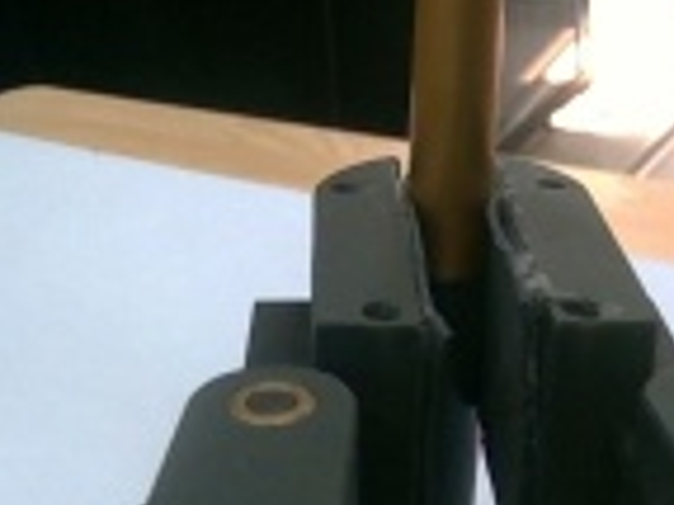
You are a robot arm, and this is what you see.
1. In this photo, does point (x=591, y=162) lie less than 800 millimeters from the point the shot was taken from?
No
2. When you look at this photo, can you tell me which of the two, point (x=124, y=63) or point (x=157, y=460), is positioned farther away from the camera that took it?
It would be point (x=124, y=63).
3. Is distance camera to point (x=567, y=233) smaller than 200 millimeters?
Yes
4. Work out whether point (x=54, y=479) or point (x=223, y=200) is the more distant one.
That would be point (x=223, y=200).
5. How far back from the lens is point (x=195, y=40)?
1627 millimeters from the camera.
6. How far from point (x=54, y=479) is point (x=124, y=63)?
That's roughly 1407 millimeters.
